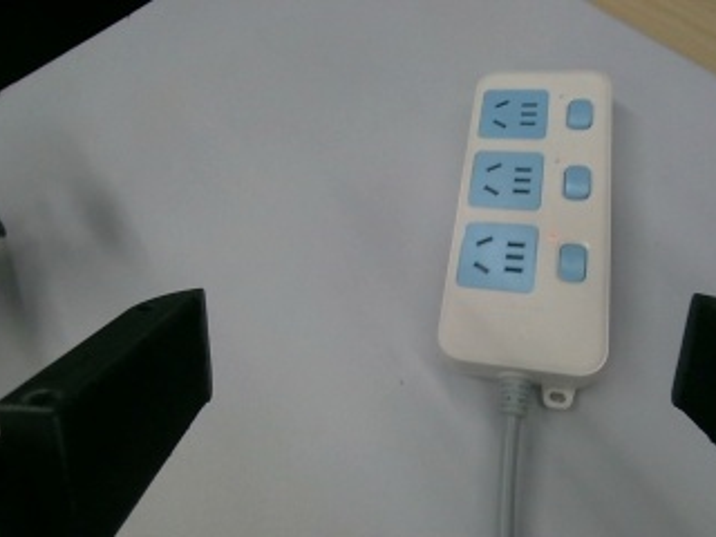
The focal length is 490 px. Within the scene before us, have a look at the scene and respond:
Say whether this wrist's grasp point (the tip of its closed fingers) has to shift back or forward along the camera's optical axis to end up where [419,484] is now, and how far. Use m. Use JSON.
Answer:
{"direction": "forward", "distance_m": 0.100}

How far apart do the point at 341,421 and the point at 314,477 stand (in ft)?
0.090

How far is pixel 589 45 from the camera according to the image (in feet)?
0.959

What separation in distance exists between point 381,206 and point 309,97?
0.109 meters

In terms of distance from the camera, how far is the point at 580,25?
0.989 ft

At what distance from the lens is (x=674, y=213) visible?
234 millimetres

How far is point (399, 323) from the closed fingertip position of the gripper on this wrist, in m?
0.137

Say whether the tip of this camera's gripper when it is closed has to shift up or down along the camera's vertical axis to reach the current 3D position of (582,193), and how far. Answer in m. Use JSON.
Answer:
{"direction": "up", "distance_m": 0.041}

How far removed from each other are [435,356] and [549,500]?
7.8cm

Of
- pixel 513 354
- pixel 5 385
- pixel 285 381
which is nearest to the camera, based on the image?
pixel 513 354

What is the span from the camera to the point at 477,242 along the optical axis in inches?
8.77

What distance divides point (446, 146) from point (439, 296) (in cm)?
9.7

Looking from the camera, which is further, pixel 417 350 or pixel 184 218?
pixel 184 218

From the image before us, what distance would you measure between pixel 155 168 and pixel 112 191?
0.109ft

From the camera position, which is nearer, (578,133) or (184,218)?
(578,133)

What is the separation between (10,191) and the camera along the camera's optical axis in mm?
375

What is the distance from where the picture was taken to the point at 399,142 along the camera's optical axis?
299mm

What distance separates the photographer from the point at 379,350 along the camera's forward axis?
24.4 cm

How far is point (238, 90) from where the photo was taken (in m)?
0.359

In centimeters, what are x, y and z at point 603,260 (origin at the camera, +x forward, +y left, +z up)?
(20.4, -10.6, 0.3)

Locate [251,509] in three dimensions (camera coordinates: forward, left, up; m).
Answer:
(0.228, 0.049, -0.111)

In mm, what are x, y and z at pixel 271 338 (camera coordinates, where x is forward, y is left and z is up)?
(264, 45, -38)

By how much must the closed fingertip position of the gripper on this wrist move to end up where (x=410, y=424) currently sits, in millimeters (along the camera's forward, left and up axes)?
(113, -8, -66)

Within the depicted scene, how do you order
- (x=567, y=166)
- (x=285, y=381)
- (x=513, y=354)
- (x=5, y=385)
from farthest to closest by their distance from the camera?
(x=5, y=385) > (x=285, y=381) > (x=567, y=166) > (x=513, y=354)

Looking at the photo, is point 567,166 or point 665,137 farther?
point 665,137

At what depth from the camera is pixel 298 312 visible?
0.874 ft

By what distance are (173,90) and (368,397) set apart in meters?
0.283
